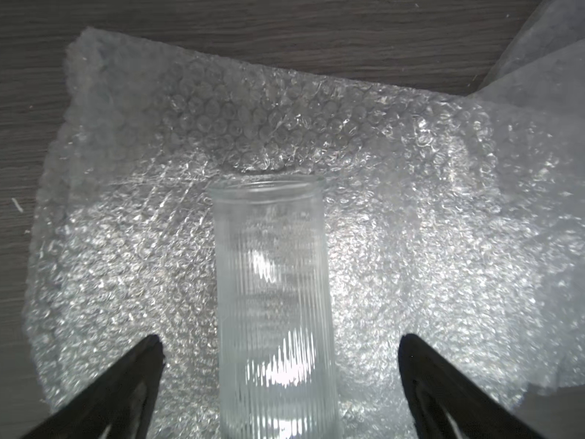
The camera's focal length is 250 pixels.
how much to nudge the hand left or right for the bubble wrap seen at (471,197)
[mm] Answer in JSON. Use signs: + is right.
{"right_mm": 138}

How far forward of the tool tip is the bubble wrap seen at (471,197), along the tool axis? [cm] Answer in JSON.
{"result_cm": 9.7}

